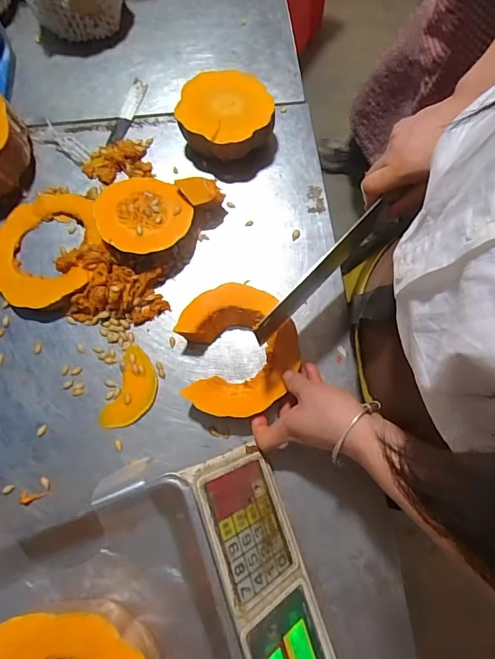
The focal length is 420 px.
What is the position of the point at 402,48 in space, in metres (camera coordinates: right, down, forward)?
(0.337, -0.610, 0.850)

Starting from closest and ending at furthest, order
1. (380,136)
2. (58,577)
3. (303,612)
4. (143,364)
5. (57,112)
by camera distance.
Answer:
(58,577) < (303,612) < (143,364) < (57,112) < (380,136)

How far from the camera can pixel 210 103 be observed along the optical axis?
51.2cm

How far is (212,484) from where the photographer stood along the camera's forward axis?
15.48 inches

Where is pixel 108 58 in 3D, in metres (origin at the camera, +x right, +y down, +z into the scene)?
(-0.203, -0.397, 0.598)

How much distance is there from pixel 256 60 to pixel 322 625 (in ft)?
2.305

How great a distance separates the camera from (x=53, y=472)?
1.547 ft

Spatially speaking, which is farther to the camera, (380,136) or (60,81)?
(380,136)

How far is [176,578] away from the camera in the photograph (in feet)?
1.141

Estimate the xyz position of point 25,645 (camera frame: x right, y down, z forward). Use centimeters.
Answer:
(-14.7, 20.9, 30.3)

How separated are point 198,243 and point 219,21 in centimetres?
37.8

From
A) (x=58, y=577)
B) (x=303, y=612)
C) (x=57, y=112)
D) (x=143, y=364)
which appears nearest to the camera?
(x=58, y=577)

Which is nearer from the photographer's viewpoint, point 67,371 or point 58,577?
point 58,577

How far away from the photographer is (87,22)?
0.575 metres

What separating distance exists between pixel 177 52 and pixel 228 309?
41.8 centimetres

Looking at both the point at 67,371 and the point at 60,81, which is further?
the point at 60,81

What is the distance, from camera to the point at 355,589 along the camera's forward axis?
1.433 feet

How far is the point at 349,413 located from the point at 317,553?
0.588 feet

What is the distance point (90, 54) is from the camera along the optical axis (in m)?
0.602

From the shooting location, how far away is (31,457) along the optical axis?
0.476m

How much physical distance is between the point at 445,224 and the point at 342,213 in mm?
1324

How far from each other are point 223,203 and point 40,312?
0.257 m

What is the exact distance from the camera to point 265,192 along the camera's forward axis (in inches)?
21.23
